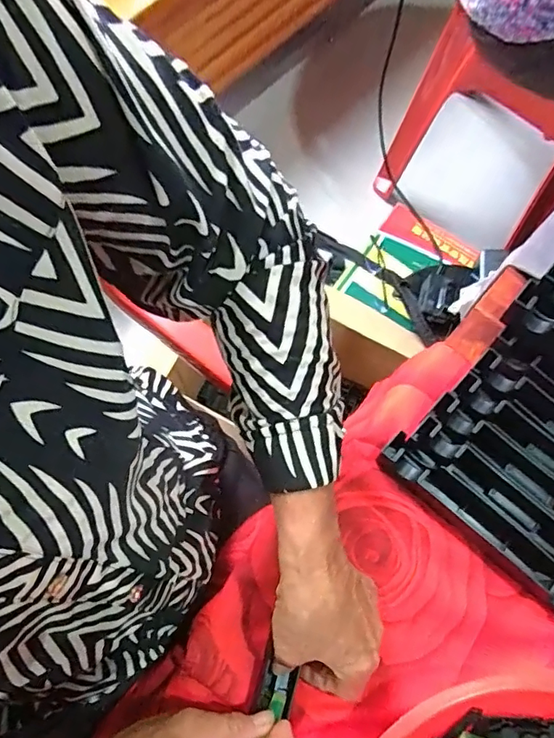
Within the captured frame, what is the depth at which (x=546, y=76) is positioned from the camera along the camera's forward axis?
851 millimetres

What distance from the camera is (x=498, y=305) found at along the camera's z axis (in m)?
0.46

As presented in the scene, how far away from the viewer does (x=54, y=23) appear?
0.21 metres

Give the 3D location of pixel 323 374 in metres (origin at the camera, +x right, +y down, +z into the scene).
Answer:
(0.026, 0.012, 0.294)

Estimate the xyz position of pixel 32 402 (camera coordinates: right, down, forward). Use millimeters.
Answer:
(-97, 19, 206)

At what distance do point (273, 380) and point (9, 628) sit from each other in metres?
0.18

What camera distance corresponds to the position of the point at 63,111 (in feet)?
0.71

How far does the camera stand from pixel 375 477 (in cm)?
38.9

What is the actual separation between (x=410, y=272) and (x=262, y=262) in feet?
2.51

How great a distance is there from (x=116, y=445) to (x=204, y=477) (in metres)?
0.19

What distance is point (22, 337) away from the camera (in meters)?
0.21

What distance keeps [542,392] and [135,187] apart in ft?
1.05

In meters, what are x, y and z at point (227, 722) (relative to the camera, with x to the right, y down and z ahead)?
(-0.031, 0.219, 0.262)

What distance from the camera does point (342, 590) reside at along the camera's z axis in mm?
272

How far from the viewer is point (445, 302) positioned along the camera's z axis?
0.94 meters

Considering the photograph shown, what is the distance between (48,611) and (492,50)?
0.96 m

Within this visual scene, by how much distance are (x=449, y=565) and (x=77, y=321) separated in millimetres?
304

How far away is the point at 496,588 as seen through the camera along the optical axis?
0.35 metres
